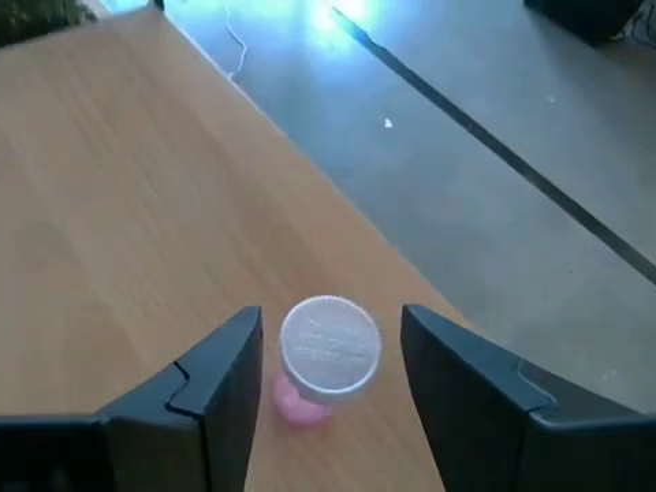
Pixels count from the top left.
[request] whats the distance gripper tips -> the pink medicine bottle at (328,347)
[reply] About 0.8 centimeters
